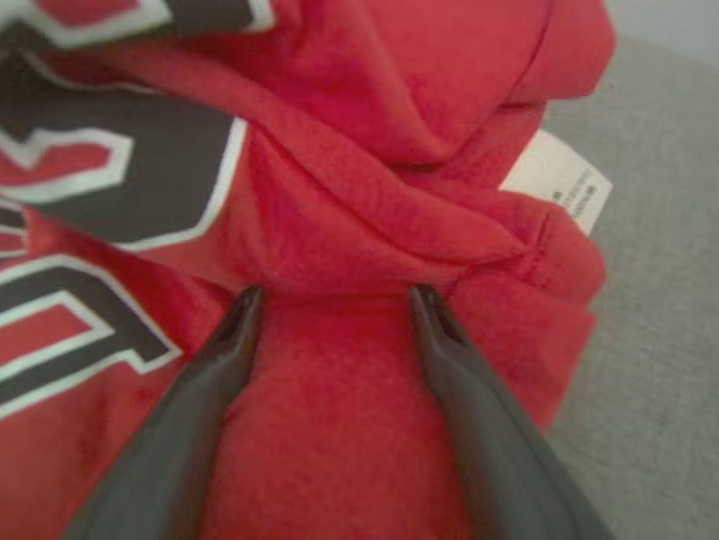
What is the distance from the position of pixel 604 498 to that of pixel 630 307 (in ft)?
0.149

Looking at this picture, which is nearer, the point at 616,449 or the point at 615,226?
the point at 616,449

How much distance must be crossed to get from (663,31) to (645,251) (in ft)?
0.367

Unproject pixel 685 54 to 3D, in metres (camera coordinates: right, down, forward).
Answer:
(0.125, -0.082, 0.141)

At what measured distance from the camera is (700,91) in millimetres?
130

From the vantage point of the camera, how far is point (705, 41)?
0.148 m

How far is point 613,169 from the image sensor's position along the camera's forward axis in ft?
0.363

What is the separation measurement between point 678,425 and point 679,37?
0.508 feet

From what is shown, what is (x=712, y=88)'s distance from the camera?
13.1 centimetres

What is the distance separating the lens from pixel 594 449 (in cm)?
8.0

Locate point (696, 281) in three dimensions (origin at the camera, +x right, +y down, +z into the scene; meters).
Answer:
(0.088, 0.003, 0.096)

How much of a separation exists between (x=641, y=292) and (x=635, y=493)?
4.8 centimetres

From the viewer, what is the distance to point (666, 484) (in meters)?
0.076

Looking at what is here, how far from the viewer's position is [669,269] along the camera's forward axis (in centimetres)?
9.7

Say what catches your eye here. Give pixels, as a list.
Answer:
- crumpled red garment (378, 112)

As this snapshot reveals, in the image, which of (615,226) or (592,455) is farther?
(615,226)

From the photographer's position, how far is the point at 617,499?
75 mm
